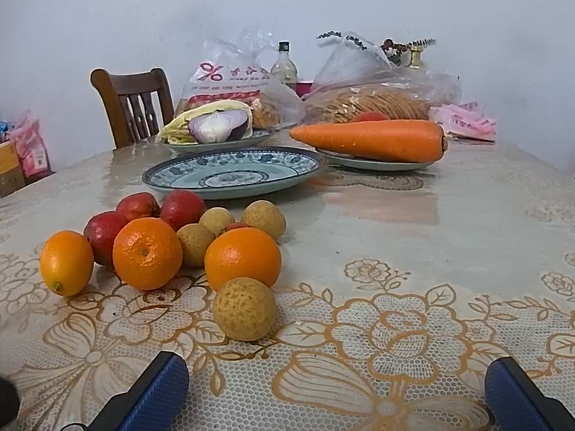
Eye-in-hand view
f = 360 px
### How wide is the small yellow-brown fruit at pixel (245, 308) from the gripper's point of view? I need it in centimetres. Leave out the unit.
2.4

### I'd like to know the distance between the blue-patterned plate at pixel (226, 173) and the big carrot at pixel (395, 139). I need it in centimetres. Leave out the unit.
17.5

